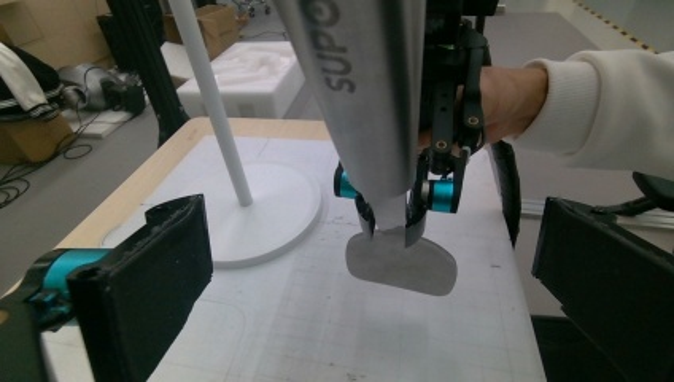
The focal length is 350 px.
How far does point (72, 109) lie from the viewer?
202.7 centimetres

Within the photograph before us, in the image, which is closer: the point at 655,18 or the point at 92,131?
the point at 92,131

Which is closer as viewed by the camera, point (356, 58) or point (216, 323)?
point (356, 58)

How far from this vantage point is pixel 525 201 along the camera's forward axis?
1.350m

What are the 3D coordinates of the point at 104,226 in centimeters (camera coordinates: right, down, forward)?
(-33.0, 5.0, 48.5)

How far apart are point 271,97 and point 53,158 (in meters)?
1.221

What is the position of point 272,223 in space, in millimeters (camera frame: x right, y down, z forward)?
(-82, 41, 439)

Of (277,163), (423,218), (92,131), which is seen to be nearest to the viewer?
(423,218)

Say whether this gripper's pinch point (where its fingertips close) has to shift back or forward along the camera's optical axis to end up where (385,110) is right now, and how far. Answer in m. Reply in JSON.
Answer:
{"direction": "back", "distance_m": 0.041}

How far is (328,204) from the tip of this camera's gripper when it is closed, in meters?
0.364

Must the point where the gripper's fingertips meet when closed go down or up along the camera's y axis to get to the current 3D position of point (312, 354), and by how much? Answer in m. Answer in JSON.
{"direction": "down", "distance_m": 0.144}

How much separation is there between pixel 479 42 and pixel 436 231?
275mm

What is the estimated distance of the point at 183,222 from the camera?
7.8cm

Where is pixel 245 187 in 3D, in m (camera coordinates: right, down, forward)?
(-0.121, -0.005, 0.455)

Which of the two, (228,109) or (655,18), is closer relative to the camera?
(228,109)

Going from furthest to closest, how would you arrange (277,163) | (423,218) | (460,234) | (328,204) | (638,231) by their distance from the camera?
(638,231), (277,163), (328,204), (460,234), (423,218)

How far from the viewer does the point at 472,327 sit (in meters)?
0.331

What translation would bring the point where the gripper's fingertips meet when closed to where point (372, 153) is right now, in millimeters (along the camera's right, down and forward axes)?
(-1, -17, -26)

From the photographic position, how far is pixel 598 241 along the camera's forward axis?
0.233ft

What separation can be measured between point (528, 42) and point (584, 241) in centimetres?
330.6

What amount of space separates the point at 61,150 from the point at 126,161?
1.451ft

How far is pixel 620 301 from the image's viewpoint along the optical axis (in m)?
0.065

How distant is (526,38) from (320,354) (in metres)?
3.288

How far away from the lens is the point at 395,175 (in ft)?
0.324

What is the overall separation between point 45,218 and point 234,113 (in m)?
0.999

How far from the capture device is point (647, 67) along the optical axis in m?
0.249

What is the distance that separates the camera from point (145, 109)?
2242mm
